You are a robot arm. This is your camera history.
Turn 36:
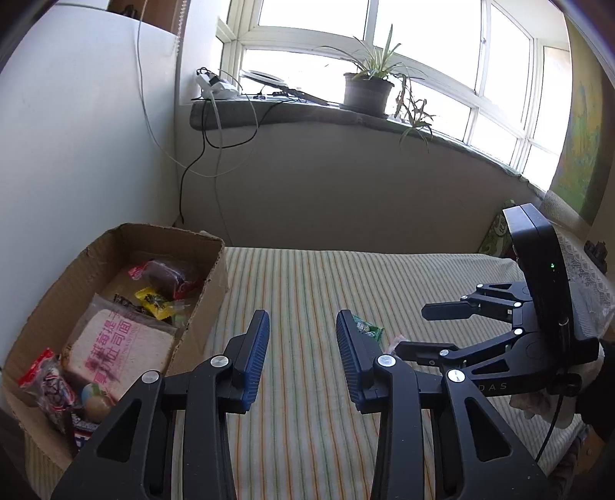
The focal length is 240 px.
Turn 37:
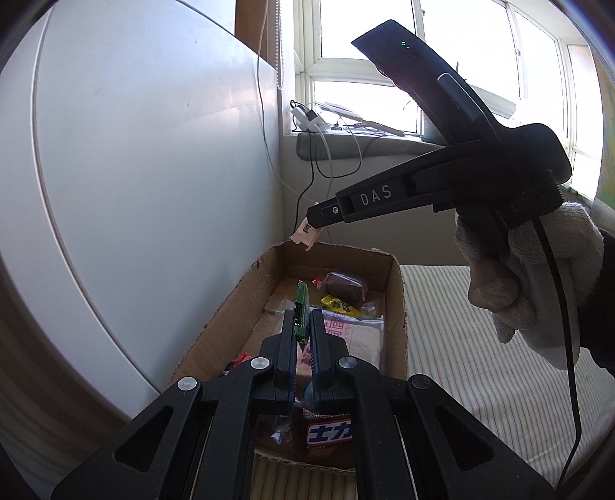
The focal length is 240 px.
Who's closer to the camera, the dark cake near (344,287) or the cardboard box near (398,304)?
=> the cardboard box
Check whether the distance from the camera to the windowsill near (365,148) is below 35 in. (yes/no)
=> yes
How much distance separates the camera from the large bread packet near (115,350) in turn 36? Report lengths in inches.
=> roughly 5.3 in
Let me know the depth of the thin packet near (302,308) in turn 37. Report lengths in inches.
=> roughly 4.8 in
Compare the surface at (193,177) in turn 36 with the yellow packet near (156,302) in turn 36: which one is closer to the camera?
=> the yellow packet near (156,302) in turn 36
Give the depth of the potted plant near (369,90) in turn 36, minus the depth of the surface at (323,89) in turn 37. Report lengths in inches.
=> -24.5 in
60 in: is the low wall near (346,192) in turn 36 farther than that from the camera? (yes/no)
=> no
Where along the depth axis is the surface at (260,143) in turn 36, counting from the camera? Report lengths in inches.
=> roughly 20.8 in
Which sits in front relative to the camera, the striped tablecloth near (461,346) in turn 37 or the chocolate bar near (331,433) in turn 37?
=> the chocolate bar
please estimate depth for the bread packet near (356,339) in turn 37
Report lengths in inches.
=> roughly 8.3 in
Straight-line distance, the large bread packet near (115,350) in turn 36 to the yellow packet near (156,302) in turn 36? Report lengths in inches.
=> roughly 2.9 in
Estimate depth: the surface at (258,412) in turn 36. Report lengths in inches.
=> roughly 6.3 in
